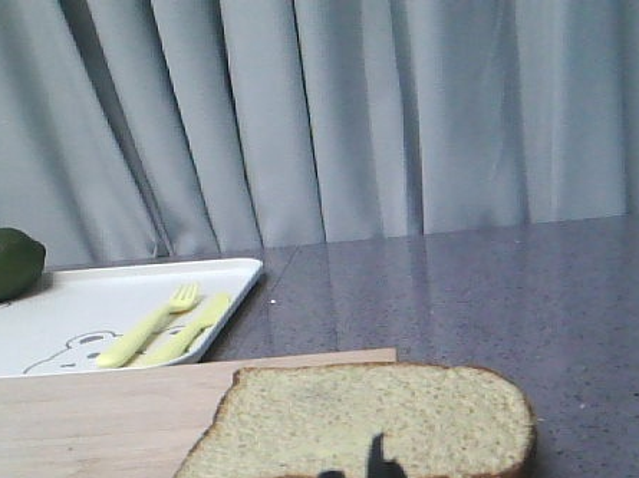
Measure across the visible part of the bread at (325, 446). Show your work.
Physical size: about 14.0 cm
Opposite edges: (188, 453), (534, 436)
Apparent size = sqrt((534 - 188)^2 + (453 - 436)^2) = 346 px
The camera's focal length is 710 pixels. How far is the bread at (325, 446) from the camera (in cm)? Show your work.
Distance = focal length * physical size / apparent size = 710 * 14.0 / 346 = 28.7 cm
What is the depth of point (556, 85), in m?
0.689
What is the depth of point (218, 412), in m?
0.324
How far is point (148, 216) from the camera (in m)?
0.783
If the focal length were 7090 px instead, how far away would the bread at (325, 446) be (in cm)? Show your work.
Distance = focal length * physical size / apparent size = 7090 * 14.0 / 346 = 286.9 cm
